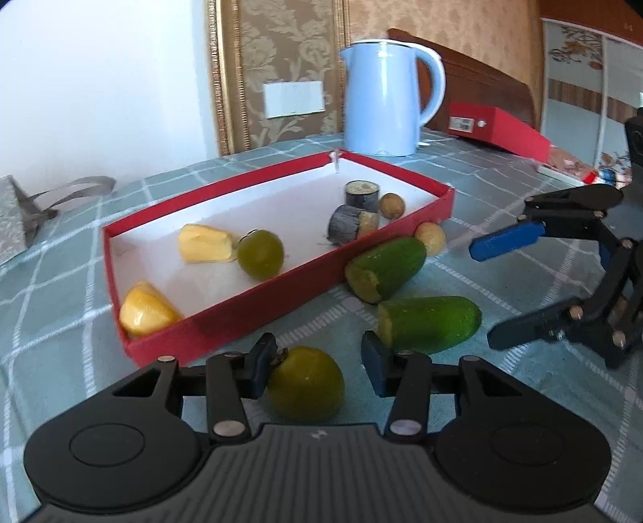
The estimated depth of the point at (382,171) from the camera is 35.4 cm.
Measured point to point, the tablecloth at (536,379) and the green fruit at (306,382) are 13.7 cm apart.
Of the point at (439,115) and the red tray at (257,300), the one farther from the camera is the point at (439,115).
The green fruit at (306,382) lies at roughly 12.0 cm from the camera.
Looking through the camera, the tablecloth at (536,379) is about 13.6 cm away.
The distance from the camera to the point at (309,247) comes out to 25.9 cm.
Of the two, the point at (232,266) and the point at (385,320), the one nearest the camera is the point at (385,320).
